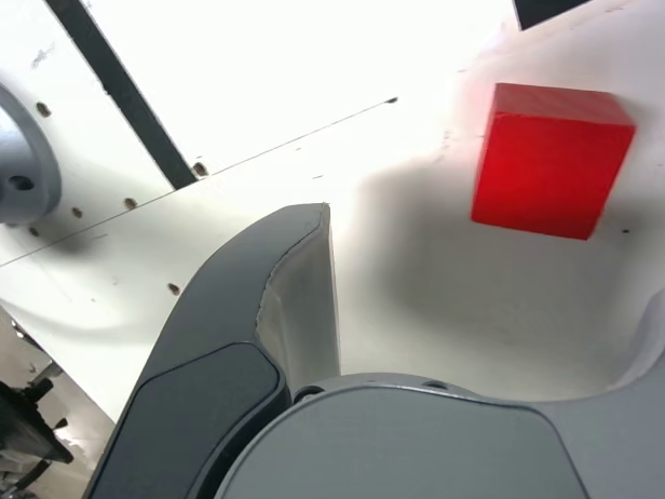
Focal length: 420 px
The image puts the spot at (147, 32) at a depth of 0.194 m.
The spot at (84, 385) and the spot at (537, 189) are 0.468 m apart.
Between the spot at (84, 385) and the spot at (598, 68), the one more in the foreground is the spot at (598, 68).
The extra depth of the spot at (537, 189) over the spot at (528, 427) is 0.086 m.
